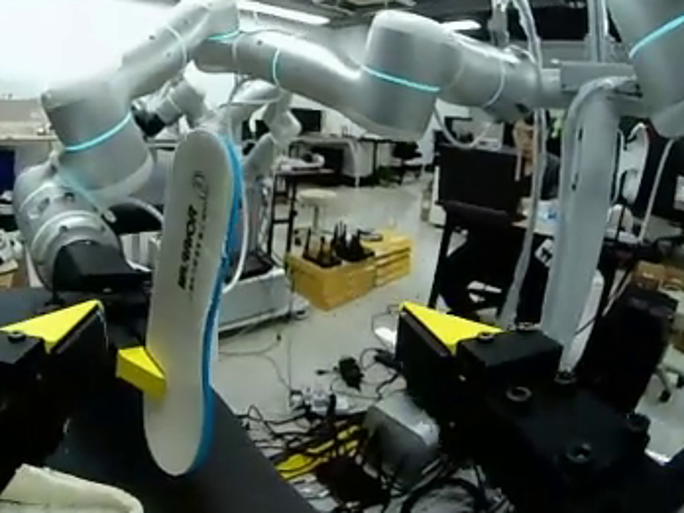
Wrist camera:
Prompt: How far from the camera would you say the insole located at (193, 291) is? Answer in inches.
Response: 8.7 in

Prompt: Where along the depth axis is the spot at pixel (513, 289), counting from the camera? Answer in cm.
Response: 104.6 cm

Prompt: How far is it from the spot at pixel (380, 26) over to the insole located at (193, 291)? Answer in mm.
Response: 453 mm

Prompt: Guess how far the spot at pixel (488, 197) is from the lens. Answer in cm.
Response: 147.8 cm

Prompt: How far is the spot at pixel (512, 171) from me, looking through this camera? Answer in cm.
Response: 138.4 cm

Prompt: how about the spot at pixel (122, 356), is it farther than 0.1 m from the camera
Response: yes

